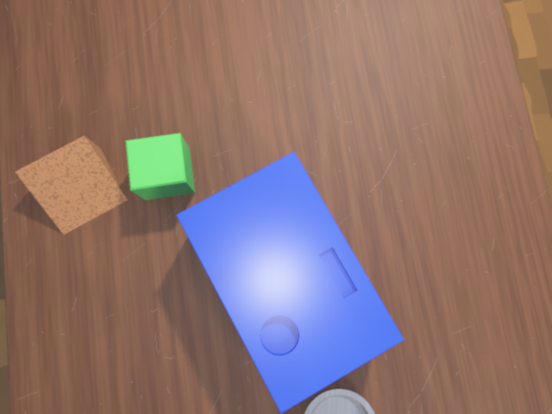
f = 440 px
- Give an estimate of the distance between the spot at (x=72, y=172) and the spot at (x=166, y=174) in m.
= 0.09
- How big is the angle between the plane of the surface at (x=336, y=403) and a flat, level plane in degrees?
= 0
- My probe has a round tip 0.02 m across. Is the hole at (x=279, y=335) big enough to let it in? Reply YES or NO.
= YES
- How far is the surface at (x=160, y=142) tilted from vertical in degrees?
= 90
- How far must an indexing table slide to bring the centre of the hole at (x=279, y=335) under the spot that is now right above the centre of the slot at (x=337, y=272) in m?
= 0.06
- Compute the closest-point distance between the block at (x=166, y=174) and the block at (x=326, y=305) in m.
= 0.03
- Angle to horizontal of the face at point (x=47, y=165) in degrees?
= 33
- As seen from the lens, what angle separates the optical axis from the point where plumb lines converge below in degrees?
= 10
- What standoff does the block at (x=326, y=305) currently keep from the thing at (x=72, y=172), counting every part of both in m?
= 0.07
